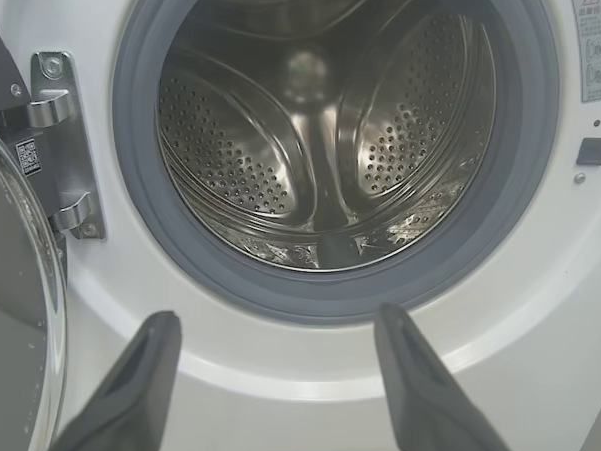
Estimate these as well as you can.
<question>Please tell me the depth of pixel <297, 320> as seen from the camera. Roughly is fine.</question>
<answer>44 cm</answer>
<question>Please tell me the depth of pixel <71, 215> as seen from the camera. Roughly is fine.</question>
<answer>34 cm</answer>
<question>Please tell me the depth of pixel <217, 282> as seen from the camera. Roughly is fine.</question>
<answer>41 cm</answer>
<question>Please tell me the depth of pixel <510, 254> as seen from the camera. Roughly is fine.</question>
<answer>42 cm</answer>
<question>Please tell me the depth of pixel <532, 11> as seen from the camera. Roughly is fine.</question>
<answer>33 cm</answer>
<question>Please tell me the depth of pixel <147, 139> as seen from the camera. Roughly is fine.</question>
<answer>35 cm</answer>
